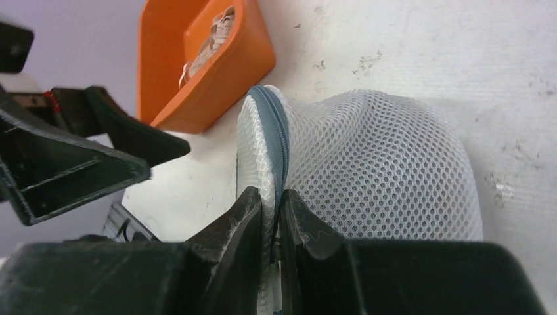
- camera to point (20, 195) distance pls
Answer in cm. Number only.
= 18.6
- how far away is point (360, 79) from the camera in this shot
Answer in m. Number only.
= 0.338
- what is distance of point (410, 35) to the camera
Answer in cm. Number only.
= 30.8
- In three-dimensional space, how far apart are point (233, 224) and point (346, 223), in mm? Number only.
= 92
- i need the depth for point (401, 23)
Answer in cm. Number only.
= 31.9
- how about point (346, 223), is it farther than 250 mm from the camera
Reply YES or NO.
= NO
